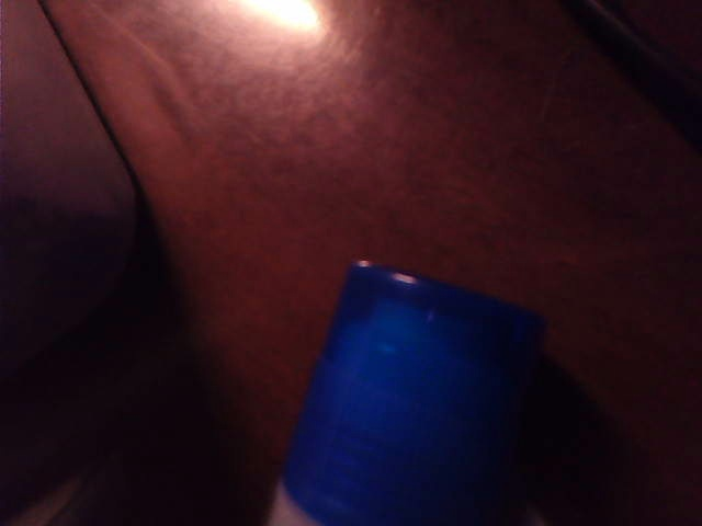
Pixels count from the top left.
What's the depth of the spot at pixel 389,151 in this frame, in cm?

Approximately 11.9 centimetres.

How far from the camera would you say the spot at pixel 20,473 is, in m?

I'd estimate 0.136 metres.

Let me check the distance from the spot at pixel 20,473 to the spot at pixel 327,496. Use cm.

Best guess: 10.8 centimetres.

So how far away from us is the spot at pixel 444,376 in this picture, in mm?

Looks like 76 millimetres.

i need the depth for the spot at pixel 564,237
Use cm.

10.8 centimetres from the camera.

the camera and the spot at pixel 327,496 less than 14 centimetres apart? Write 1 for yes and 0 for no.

1

